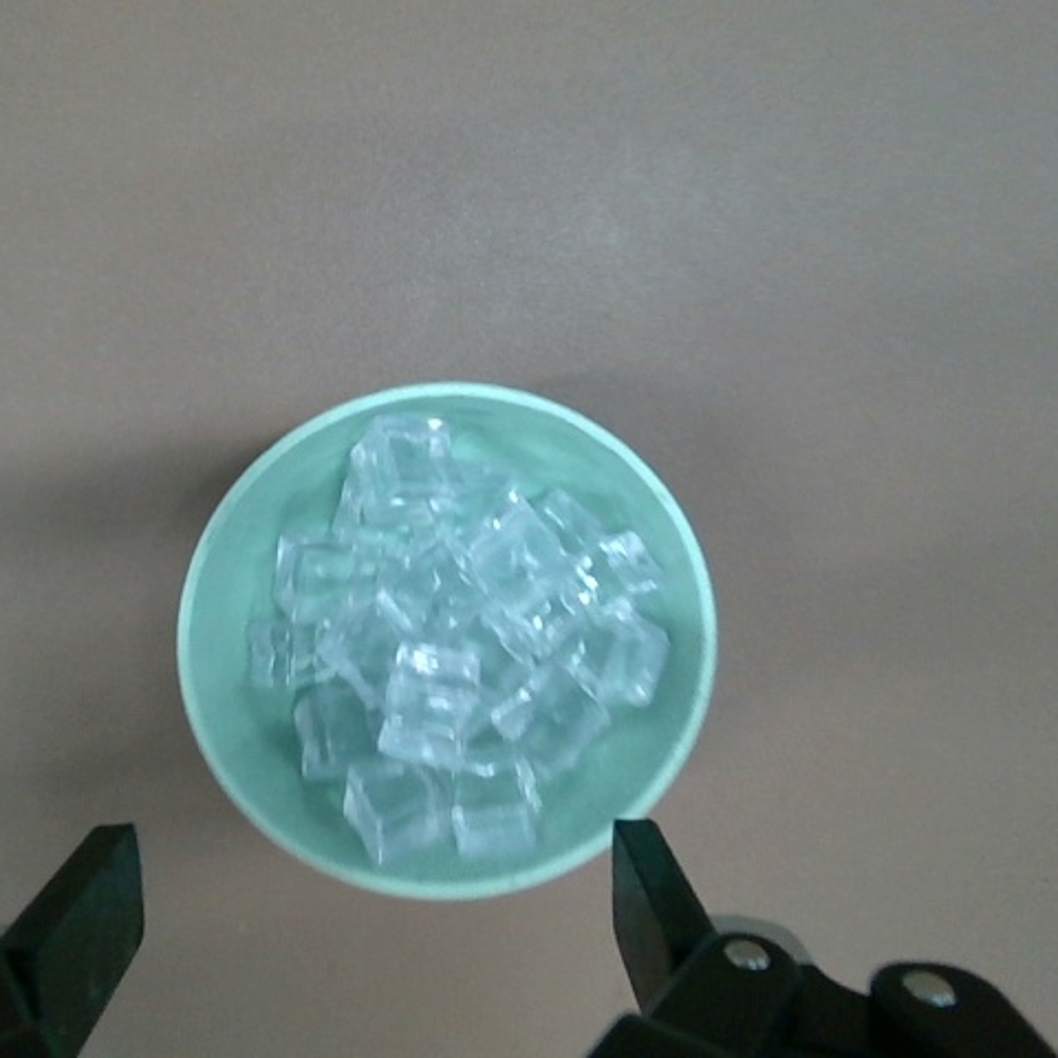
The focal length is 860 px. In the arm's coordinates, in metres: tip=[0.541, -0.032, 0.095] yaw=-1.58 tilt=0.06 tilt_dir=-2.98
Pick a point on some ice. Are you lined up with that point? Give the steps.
Ice: at (395, 803)
Where the gripper would land: (387, 711)
Gap right in the image ≈ 0.001 m
Gap up in the image ≈ -0.027 m
Image right, in the arm's axes = (cos(yaw), sin(yaw)) = (cos(-1.58), sin(-1.58)) = (-0.009, -1.000)
Image up, in the arm's axes = (-sin(yaw), cos(yaw)) = (1.000, -0.009)
Move = gap right * image right + gap up * image up = 0.001 * (-0.009, -1.000) + (-0.027) * (1.000, -0.009) = (-0.027, -0.001) m
Goal = tip + move = (0.541, -0.032) + (-0.027, -0.001) = (0.514, -0.033) m
Distance to move = sqrt((-0.027)^2 + (-0.001)^2) = 0.027 m
Lined up (within 0.02 m)? 0.027 >= 0.02, so no
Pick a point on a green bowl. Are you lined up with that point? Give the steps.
Green bowl: at (547, 441)
Where the gripper would land: (387, 711)
Gap right in the image ≈ 0.040 m
Gap up in the image ≈ 0.071 m
Image right, in the arm's axes = (cos(yaw), sin(yaw)) = (cos(-1.58), sin(-1.58)) = (-0.009, -1.000)
Image up, in the arm's axes = (-sin(yaw), cos(yaw)) = (1.000, -0.009)
Move = gap right * image right + gap up * image up = 0.040 * (-0.009, -1.000) + 0.071 * (1.000, -0.009) = (0.071, -0.041) m
Goal = tip + move = (0.541, -0.032) + (0.071, -0.041) = (0.612, -0.073) m
Distance to move = sqrt(0.071^2 + (-0.041)^2) = 0.082 m
Lined up (within 0.02 m)? 0.082 >= 0.02, so no
